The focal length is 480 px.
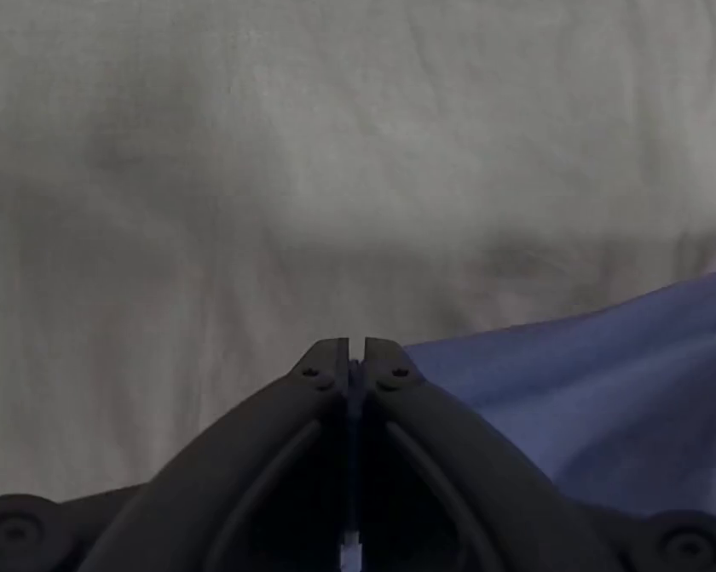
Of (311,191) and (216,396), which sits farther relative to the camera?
(311,191)

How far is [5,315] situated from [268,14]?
0.216 metres

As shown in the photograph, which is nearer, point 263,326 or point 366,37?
point 263,326

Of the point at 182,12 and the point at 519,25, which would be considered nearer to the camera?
the point at 182,12

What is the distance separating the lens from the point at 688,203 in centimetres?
34.1

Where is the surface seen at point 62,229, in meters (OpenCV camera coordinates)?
(-0.133, -0.018, 0.193)

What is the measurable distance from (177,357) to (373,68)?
0.633 feet

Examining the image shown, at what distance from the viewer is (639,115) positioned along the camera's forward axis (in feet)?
1.122

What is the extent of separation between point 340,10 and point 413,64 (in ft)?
0.192

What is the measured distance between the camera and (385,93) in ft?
0.861

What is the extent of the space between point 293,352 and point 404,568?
0.137 m

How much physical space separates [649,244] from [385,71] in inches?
8.95

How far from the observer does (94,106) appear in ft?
0.675

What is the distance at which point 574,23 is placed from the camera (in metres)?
0.342

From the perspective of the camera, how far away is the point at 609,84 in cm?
33.7

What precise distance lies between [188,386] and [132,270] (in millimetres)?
56

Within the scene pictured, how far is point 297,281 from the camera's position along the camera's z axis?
0.226m

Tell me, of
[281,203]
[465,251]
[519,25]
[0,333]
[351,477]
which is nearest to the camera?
[351,477]

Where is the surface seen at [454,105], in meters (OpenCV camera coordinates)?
(0.060, -0.109, 0.277)

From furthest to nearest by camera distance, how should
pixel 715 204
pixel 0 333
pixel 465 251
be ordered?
pixel 715 204 → pixel 465 251 → pixel 0 333

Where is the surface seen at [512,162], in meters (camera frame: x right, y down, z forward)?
(0.097, -0.074, 0.283)

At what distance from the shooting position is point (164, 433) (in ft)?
0.641

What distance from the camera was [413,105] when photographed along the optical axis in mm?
267
